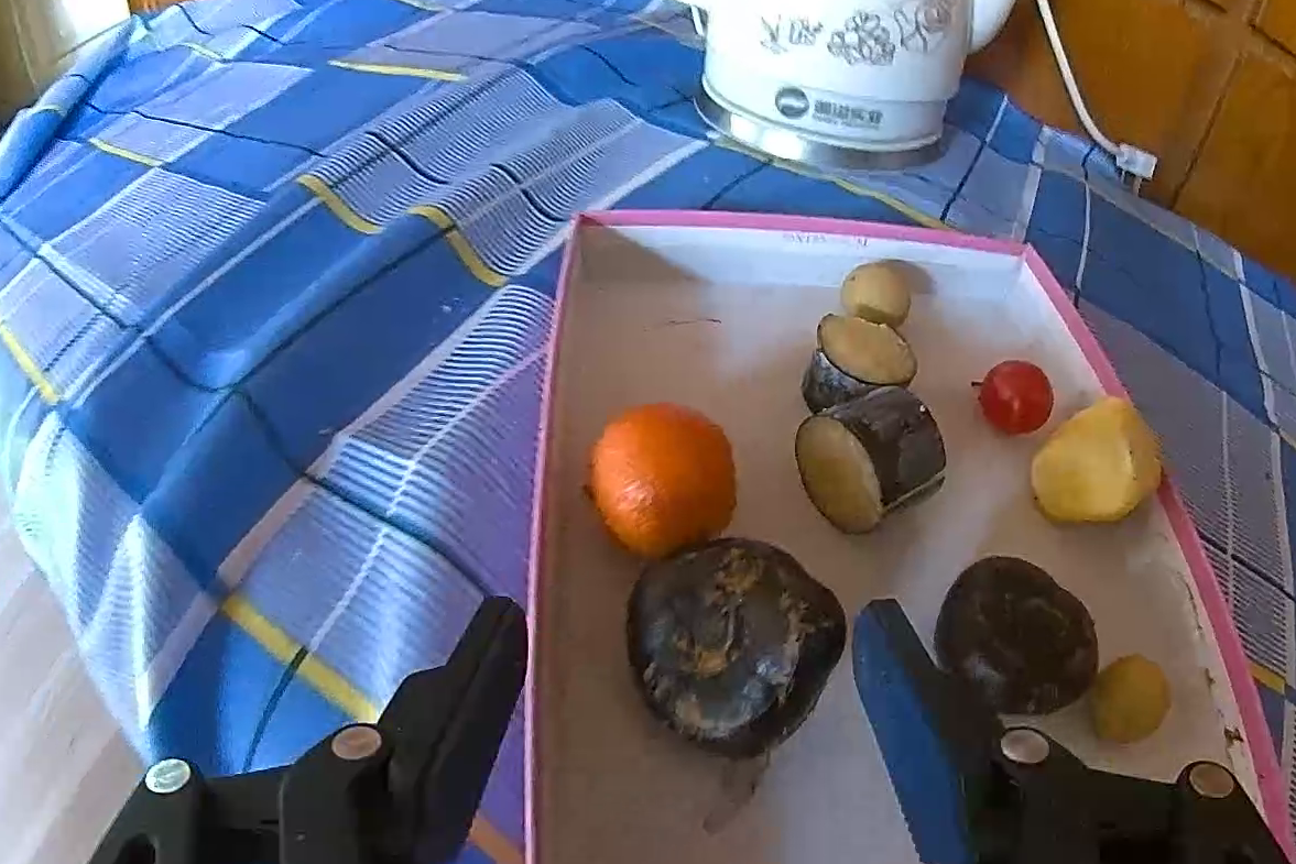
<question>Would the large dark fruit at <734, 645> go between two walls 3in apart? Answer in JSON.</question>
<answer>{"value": true}</answer>
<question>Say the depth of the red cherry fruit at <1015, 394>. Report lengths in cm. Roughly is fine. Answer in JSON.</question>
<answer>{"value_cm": 21}</answer>
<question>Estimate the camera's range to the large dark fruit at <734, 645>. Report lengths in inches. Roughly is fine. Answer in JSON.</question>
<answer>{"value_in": 5}</answer>
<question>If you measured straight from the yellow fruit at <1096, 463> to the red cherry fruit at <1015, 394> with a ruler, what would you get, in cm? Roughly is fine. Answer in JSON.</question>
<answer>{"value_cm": 4}</answer>
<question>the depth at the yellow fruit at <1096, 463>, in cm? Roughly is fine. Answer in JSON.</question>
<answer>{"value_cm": 18}</answer>
